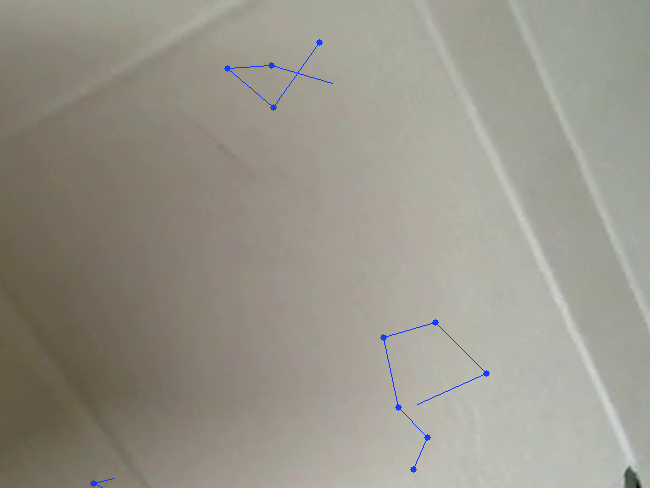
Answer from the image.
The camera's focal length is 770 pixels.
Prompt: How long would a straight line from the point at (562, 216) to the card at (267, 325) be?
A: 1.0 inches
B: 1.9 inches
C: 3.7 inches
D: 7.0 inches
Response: C

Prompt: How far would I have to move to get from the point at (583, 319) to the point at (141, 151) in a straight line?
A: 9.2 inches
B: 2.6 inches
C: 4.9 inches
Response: C

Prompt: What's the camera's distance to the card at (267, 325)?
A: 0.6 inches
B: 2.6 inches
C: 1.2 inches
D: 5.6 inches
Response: D

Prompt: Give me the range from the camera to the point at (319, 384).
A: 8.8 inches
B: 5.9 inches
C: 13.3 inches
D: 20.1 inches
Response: B

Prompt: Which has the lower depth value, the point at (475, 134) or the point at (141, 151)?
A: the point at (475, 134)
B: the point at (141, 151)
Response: B

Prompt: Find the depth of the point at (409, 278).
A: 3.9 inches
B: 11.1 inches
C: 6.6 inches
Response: C

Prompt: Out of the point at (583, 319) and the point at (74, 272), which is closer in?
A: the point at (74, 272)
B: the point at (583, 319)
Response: A

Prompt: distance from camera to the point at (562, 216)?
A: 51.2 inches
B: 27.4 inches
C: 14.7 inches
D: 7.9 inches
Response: D

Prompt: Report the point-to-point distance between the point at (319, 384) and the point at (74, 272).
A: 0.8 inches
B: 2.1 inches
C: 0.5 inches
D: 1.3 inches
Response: B

